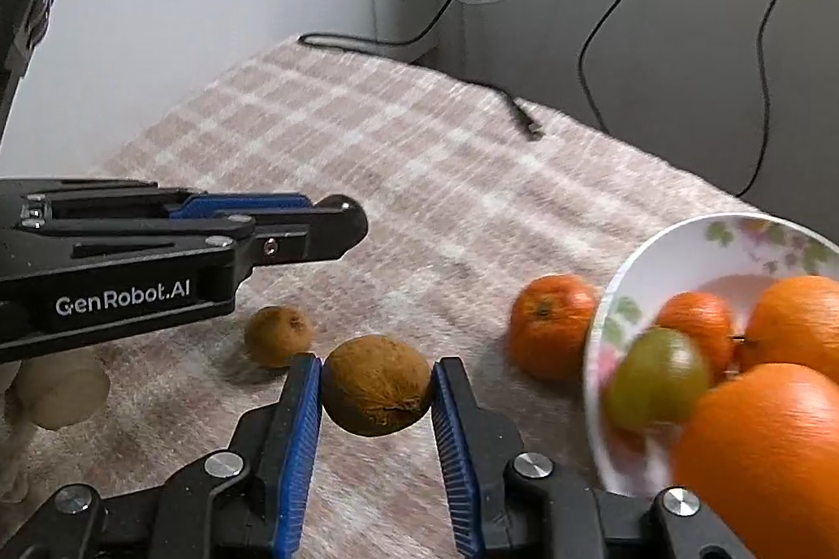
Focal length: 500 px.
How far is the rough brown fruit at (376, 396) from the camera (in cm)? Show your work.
Actual span ≈ 2.5 cm
Edge pixels: (376, 335), (376, 436)
Span in the image = 436 - 335 = 101 px
Distance = focal length * actual span / span in the image = 500 * 2.5 / 101 = 12.4 cm
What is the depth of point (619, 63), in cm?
47.9
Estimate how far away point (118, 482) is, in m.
0.167
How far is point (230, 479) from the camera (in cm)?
7.4
